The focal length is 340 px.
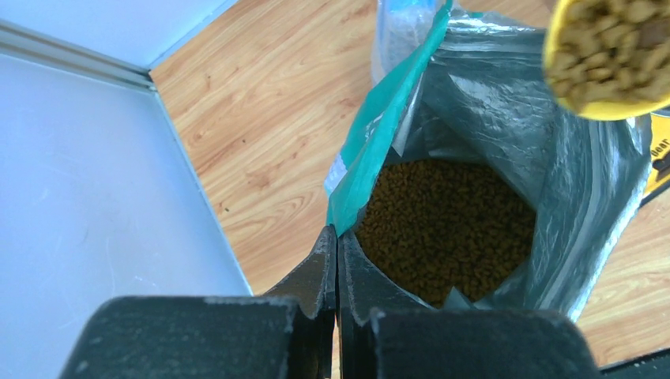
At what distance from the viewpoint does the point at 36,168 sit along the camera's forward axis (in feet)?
1.315

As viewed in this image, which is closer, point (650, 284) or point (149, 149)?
point (650, 284)

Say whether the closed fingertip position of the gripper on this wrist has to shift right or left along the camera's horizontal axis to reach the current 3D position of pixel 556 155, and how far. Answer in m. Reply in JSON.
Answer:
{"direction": "right", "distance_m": 0.101}

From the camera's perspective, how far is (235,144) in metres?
0.560

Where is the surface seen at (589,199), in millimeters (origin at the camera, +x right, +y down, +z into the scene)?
(103, 3, 140)

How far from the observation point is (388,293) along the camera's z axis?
0.081 meters

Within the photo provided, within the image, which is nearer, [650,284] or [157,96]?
[650,284]

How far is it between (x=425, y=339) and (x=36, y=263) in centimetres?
46.4

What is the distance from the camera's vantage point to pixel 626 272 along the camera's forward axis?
16.26 inches

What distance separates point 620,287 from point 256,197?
513mm

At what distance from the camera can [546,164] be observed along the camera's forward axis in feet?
0.541

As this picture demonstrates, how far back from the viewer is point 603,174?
0.449 feet

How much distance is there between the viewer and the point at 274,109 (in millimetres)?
537

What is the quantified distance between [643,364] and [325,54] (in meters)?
0.581

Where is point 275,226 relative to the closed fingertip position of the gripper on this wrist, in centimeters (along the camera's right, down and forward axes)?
(-10.4, 3.6, 39.9)

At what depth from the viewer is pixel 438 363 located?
0.030 meters

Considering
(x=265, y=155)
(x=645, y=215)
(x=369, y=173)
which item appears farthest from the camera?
(x=265, y=155)

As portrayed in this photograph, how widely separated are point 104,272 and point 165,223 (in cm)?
12.5

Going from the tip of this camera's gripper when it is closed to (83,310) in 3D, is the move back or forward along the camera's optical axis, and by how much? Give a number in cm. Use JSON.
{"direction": "forward", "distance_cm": 22.3}

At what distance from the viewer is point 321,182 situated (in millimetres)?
520

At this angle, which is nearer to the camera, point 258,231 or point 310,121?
point 310,121

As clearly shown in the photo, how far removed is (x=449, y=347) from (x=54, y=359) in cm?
44.1

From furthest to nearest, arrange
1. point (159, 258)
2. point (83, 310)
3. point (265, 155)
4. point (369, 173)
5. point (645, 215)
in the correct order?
point (265, 155)
point (159, 258)
point (645, 215)
point (83, 310)
point (369, 173)

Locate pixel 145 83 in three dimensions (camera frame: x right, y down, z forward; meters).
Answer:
(-0.357, -0.200, 0.618)

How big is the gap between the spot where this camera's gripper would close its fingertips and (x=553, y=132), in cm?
11.1

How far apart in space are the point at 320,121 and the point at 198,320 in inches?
19.64

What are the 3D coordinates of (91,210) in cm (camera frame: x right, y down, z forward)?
(-32.1, 2.2, 43.4)
